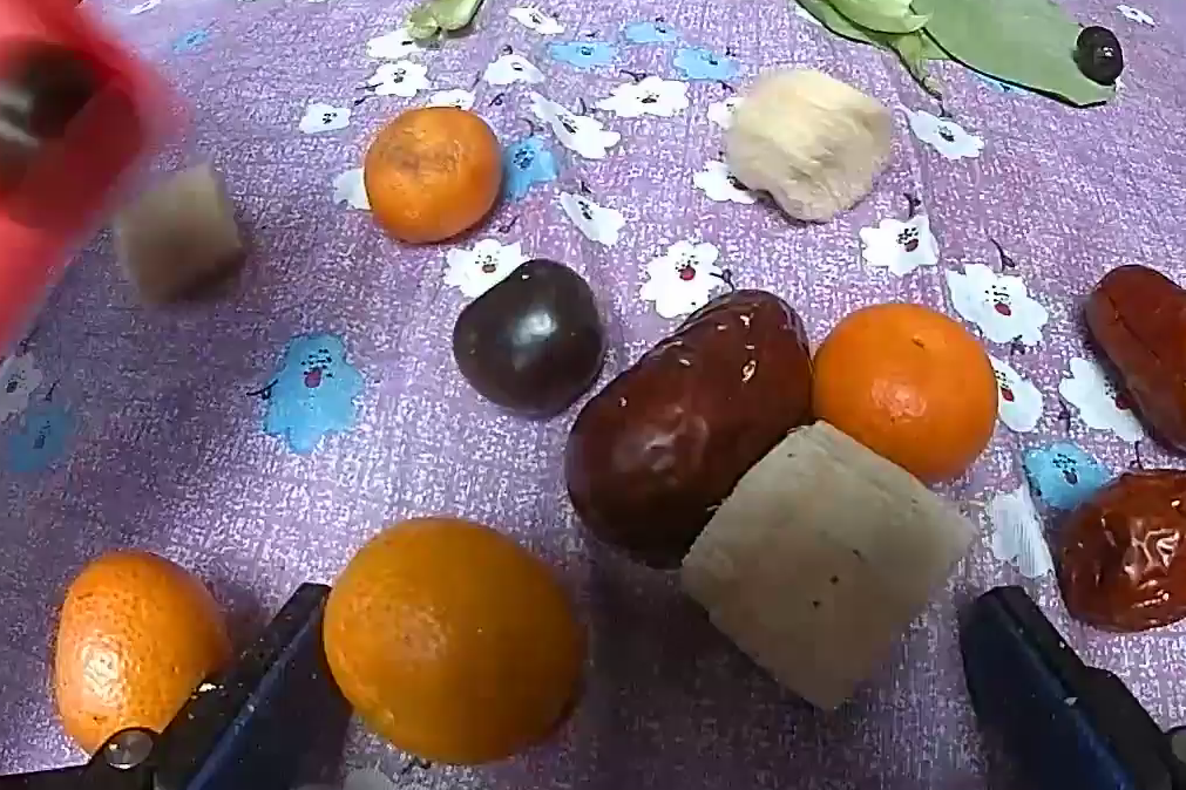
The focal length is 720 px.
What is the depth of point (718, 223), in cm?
16.6
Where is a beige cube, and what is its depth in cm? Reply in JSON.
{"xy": [825, 559], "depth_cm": 8.8}
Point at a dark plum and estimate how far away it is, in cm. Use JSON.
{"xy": [1100, 53], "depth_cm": 21.6}
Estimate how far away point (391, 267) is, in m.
0.159
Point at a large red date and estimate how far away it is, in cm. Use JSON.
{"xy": [684, 424], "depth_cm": 10.4}
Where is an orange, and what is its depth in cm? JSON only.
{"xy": [455, 641], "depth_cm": 8.0}
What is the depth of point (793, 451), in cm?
9.7
